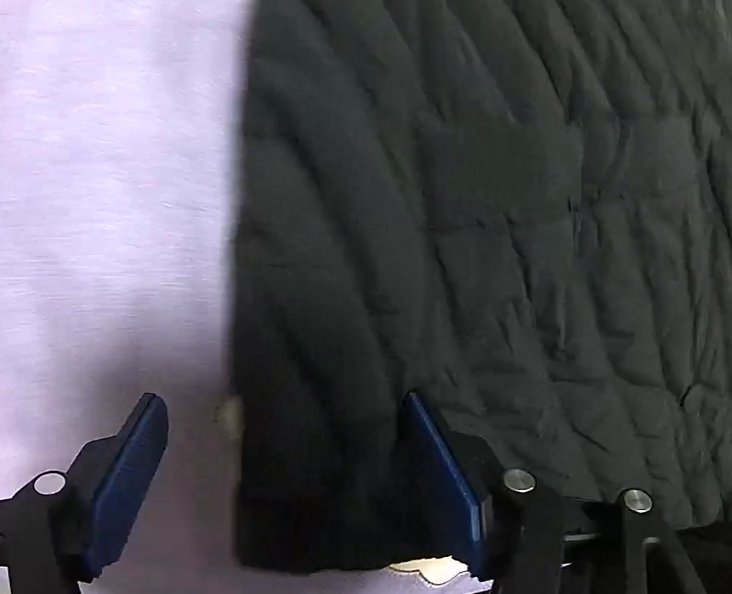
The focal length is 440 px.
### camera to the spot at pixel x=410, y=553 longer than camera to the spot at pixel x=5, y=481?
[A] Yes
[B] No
A

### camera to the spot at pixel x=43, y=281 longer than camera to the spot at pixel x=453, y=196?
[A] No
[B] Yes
A

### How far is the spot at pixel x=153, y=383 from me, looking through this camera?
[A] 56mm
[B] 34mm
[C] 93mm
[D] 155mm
C

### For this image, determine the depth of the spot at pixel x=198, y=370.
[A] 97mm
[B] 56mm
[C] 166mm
A

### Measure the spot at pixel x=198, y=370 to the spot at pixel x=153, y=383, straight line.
12mm.

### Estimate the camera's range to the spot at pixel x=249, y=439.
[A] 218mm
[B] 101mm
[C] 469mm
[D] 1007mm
B

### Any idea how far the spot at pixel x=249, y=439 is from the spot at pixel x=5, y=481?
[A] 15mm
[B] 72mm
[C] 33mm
B

